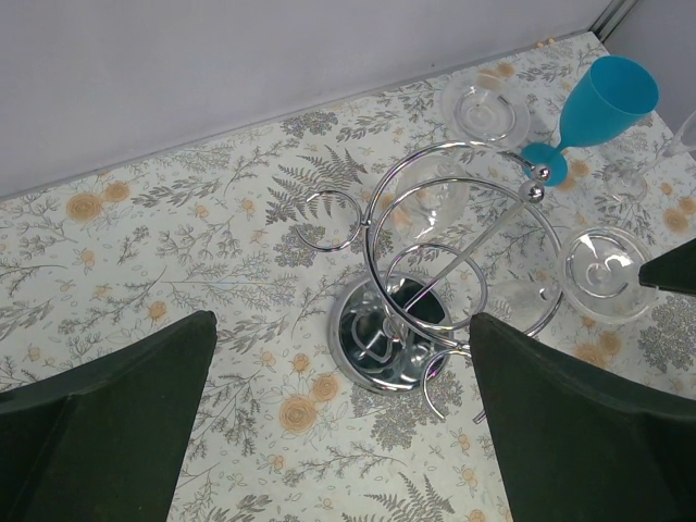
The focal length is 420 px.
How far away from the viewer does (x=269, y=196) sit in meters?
0.548

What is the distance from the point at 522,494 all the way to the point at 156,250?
1.601 feet

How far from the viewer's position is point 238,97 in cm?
53.8

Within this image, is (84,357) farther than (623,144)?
No

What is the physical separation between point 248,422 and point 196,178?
0.307 metres

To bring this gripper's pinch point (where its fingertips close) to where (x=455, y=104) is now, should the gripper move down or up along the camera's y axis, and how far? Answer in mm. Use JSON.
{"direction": "up", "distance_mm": 135}

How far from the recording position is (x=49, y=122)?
44.7cm

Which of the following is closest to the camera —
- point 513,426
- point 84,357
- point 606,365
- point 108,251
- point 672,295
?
point 513,426

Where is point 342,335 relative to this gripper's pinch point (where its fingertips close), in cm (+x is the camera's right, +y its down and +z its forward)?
(-0.6, 5.9, 33.2)

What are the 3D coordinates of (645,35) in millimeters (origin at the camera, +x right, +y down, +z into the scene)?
(511, -401, 725)

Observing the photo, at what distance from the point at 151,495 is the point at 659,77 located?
0.943m

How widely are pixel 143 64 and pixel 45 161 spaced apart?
17.7cm

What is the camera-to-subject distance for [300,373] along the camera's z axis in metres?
0.475

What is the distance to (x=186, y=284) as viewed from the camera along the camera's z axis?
493mm

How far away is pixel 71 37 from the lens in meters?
0.378

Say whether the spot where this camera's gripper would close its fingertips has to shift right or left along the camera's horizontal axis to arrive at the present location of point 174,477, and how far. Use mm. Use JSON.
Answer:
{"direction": "left", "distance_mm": 46}

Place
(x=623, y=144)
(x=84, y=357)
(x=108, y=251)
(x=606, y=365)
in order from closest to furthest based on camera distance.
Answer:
1. (x=84, y=357)
2. (x=108, y=251)
3. (x=606, y=365)
4. (x=623, y=144)

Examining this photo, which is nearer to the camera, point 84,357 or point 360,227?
point 84,357

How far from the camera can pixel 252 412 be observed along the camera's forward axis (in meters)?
0.454

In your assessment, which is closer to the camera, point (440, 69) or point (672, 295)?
point (672, 295)

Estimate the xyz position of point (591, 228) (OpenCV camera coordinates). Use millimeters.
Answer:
(175, -28, 305)

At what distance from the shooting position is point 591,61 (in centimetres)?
72.1

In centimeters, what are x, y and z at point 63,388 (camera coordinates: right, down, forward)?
(-5.6, 2.4, 8.1)

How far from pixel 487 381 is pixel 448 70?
2.133 ft

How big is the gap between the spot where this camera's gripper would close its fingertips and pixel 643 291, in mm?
252

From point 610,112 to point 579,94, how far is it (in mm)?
45

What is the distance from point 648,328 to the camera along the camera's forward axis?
1.822 ft
